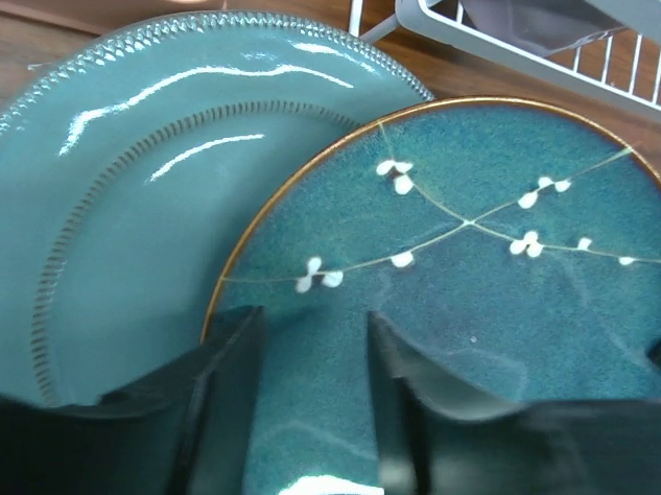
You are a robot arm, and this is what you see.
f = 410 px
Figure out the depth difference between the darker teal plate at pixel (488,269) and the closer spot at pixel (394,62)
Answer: 1.0 in
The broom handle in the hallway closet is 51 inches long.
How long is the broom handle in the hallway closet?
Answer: 51 inches
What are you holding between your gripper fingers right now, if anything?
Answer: Nothing that I can see.
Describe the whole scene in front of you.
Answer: Two overlapping teal plates sit on a brown wooden surface, one plain with a beaded rim and the other darker with a brown edge and a white floral branch pattern. Part of a white wire rack is visible at the top right. My dark gripper fingers reach in from the bottom of the view.
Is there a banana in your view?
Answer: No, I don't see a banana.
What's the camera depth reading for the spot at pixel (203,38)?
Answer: 4.7 in
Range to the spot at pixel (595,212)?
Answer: 6.5 in
